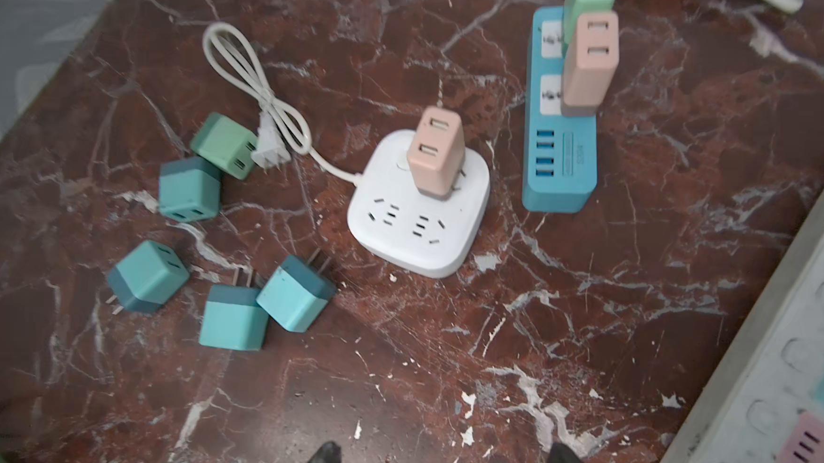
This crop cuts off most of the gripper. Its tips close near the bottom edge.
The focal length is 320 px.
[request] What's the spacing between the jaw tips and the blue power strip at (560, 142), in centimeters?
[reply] Around 22.6 centimeters to the blue power strip at (560, 142).
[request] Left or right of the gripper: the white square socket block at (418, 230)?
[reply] Left for the white square socket block at (418, 230).
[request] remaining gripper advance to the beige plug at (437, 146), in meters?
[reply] Estimated 0.154 meters.
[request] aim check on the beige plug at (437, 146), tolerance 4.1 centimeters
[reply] no
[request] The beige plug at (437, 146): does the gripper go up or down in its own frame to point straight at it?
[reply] To aim directly at the beige plug at (437, 146), the end effector must shift, in its own frame, up.
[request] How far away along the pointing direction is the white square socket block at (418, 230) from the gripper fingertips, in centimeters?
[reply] Estimated 16.8 centimeters.
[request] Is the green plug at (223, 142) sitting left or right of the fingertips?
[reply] That's left.
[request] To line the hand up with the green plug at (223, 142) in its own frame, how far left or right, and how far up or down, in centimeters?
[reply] In the gripper's frame, pointing the fingers straight at the green plug at (223, 142) calls for a shift of 19.1 centimeters to the left and 5.8 centimeters up.
